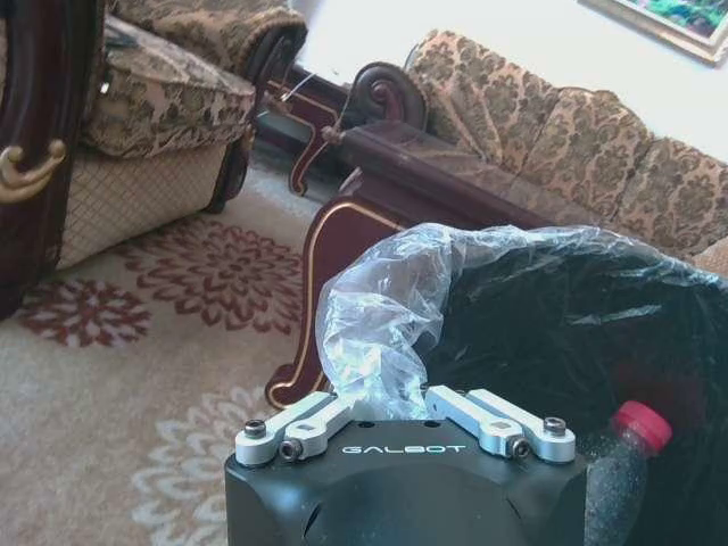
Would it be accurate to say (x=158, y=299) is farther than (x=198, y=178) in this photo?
No

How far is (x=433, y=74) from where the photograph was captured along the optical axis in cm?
218.1

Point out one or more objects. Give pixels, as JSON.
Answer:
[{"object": "bottle", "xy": [629, 456]}]

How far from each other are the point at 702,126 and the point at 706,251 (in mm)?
720

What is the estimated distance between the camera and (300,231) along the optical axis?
164.5cm

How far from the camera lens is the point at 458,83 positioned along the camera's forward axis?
71.19 inches

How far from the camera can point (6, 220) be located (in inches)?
24.97

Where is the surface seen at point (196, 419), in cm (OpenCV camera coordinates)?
(-27.4, 22.5, 72.1)

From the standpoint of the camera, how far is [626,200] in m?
2.259

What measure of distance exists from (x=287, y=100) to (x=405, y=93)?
0.492m

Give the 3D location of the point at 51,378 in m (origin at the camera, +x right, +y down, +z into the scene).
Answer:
(-0.477, 0.150, 0.675)

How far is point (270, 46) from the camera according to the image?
1225 mm

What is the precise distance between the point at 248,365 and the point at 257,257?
1.625 feet

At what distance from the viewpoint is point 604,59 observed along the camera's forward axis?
2.346 m

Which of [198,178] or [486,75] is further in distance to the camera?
[486,75]

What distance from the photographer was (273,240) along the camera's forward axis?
1.467 metres

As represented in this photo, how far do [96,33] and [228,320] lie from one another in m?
0.575

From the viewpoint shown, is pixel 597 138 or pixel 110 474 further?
pixel 597 138
